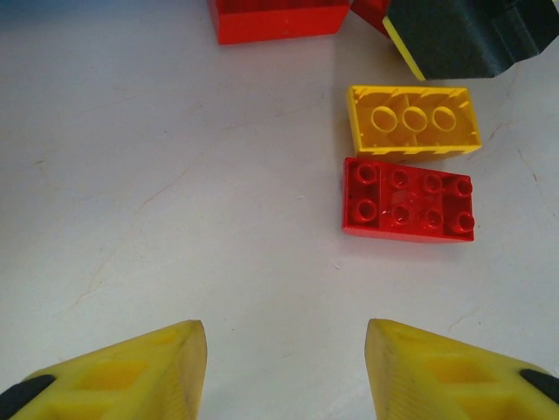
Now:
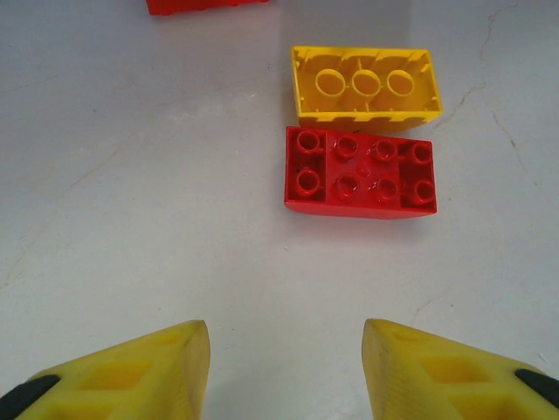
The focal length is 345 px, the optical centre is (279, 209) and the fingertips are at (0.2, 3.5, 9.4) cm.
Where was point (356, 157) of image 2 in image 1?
[407, 188]
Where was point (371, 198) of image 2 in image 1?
[419, 226]
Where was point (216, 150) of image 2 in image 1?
[276, 174]
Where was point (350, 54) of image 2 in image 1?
[400, 92]
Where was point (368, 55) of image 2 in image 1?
[415, 92]
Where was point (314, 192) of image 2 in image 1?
[371, 220]
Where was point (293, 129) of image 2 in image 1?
[351, 160]
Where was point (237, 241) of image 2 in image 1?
[295, 260]
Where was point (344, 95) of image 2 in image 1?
[395, 130]
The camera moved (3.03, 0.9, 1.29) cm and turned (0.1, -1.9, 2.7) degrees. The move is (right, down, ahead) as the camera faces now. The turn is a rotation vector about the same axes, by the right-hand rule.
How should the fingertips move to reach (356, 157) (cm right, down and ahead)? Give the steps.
Same point in image 1: (407, 188)
Lens distortion: small
With the camera's turn undone = (407, 188) rotated by (-0.1, 1.9, -2.7) degrees = (419, 182)
Disparity in x = 419 - 356 = 63 px
Pixels from centre = 419 - 279 = 140 px
Depth = (focal length × move right - pixels from centre × move ahead) / disparity = (345 × 3.03 - 140 × 1.29) / 63 = (1045.35 - 180.6) / 63 = 864.75 / 63 = 13.7 cm
Right of the camera = (x - centre x) × depth / focal length = (356 - 279) × 13.7 / 345 = 3.1 cm
Down from the camera = (y - centre y) × depth / focal length = (157 - 209) × 13.7 / 345 = -2.1 cm
Offset = (right, down, depth) - fingertips = (3.1, -2.1, 13.7) - (0.2, 3.5, 9.4) = (2.9, -5.6, 4.3) cm
Between the fingers? no
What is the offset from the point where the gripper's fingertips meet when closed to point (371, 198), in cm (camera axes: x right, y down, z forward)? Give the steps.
Same point in image 1: (419, 226)
Lens distortion: small
With the camera's turn undone = (419, 226) rotated by (-0.1, 1.9, -2.7) degrees = (433, 220)
Disparity in x = 433 - 371 = 62 px
Pixels from centre = 433 - 279 = 154 px
Depth = (focal length × move right - pixels from centre × move ahead) / disparity = (345 × 3.03 - 154 × 1.29) / 62 = (1045.35 - 198.66) / 62 = 846.69 / 62 = 13.7 cm
Right of the camera = (x - centre x) × depth / focal length = (371 - 279) × 13.7 / 345 = 3.7 cm
Down from the camera = (y - centre y) × depth / focal length = (198 - 209) × 13.7 / 345 = -0.4 cm
Offset = (right, down, depth) - fingertips = (3.7, -0.4, 13.7) - (0.2, 3.5, 9.4) = (3.5, -3.9, 4.3) cm
Between the fingers? no
